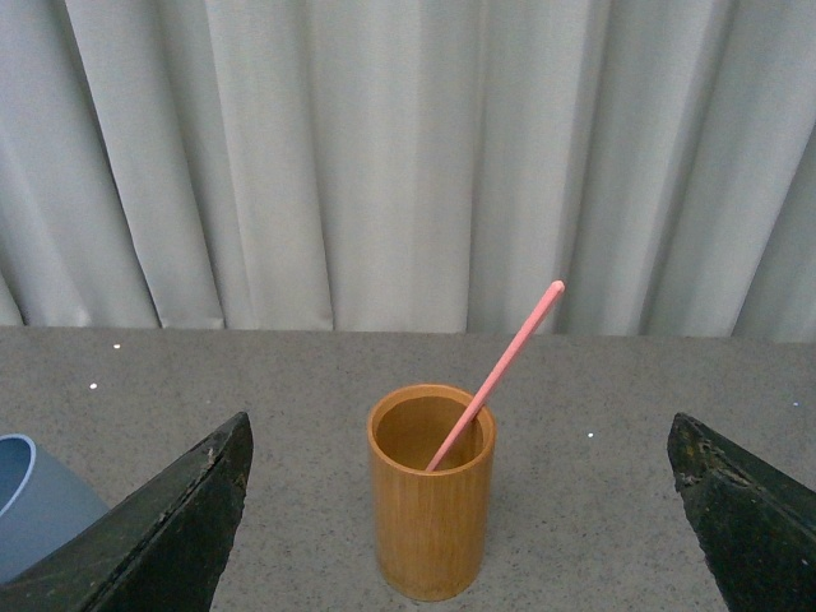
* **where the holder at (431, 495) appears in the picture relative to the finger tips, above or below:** below
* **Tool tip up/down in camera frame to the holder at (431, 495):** down
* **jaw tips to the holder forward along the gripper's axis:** 12.7 cm
